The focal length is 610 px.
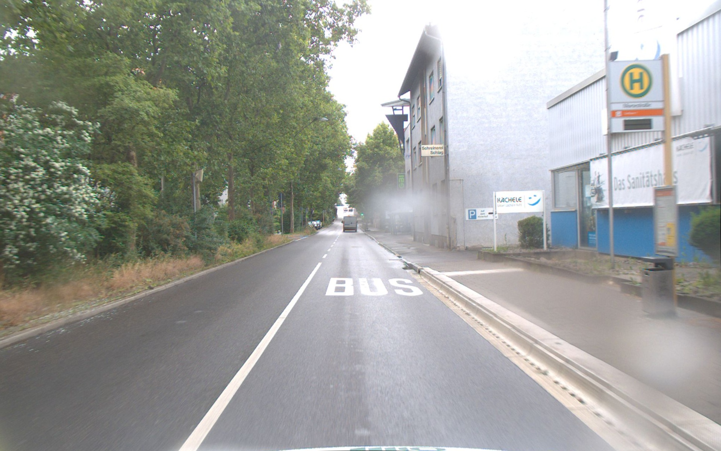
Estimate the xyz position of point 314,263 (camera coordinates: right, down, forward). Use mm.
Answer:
(-1885, 1438, 21954)

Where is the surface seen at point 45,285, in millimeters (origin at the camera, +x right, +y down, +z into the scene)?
(-5789, 1089, 10929)

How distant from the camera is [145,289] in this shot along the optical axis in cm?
1342

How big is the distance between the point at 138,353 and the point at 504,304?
561cm

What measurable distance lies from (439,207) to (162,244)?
16947mm

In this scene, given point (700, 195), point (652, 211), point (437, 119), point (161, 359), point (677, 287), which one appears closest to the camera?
point (161, 359)

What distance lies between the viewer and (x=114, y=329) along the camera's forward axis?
8.92 metres

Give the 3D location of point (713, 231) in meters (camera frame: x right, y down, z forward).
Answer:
(5.07, 0.13, 8.86)

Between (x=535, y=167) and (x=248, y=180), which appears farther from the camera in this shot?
(x=248, y=180)

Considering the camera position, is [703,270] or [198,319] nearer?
[198,319]

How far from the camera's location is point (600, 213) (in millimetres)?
21271

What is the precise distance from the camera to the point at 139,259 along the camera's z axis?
14775 mm

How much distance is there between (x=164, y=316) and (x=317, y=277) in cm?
676

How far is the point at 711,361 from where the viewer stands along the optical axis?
220 inches

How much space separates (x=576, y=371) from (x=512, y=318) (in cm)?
252

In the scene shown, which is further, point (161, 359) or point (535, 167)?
point (535, 167)

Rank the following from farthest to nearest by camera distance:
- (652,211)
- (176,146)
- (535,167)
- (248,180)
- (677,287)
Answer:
(248,180) > (535,167) > (176,146) > (652,211) > (677,287)

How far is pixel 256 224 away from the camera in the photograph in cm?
3691

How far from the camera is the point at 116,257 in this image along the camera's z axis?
14.6m

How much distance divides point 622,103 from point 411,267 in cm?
1263

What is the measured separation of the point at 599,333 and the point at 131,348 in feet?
18.7

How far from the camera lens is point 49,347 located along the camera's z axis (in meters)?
7.71

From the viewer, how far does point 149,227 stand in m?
17.8
